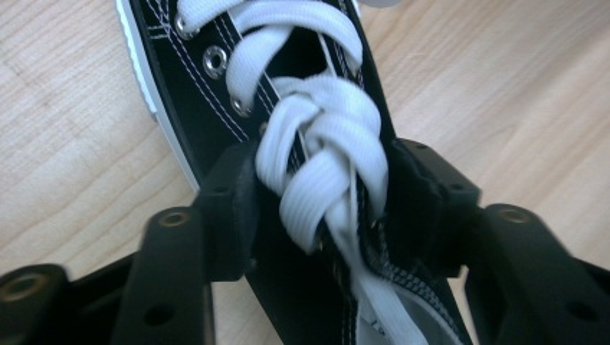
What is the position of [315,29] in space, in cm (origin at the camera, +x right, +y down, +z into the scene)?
(0.3, -4.3, 9.4)

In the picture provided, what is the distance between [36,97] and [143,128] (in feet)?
0.144

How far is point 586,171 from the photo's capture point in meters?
0.177

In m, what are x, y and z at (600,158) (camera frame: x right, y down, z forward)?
(0.170, -0.008, 0.178)

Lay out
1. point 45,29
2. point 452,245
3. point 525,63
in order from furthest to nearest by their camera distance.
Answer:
point 525,63 → point 45,29 → point 452,245

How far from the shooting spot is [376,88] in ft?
0.338

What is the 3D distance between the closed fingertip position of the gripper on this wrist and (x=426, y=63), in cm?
9.2

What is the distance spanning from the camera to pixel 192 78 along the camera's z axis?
9.5 centimetres

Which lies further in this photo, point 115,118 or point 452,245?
point 115,118

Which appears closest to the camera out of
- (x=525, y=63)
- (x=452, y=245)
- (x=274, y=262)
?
(x=452, y=245)

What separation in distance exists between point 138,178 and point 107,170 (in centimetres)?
1.4

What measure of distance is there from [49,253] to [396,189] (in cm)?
14.6

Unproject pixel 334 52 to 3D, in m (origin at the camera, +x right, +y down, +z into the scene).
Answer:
(0.009, -0.037, 0.097)

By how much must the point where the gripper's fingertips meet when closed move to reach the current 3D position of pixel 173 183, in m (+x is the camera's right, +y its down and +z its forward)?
(-0.064, 0.009, 0.033)

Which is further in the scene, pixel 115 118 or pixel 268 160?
pixel 115 118

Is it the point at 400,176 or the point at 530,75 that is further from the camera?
the point at 530,75

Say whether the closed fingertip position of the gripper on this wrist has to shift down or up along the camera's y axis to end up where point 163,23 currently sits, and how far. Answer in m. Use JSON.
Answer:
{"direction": "up", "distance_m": 0.041}

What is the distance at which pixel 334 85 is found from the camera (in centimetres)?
9.4

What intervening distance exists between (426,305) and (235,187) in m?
0.069

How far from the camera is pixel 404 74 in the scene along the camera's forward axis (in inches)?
6.18

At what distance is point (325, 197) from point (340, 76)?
38 mm

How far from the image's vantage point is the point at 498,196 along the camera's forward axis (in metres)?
0.168

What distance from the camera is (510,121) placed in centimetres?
16.8

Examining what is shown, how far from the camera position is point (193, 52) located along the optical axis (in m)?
0.094

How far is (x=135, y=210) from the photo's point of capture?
138mm

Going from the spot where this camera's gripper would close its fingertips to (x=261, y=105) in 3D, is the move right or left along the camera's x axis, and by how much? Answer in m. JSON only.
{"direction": "left", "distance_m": 0.018}

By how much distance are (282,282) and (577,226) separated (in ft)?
0.591
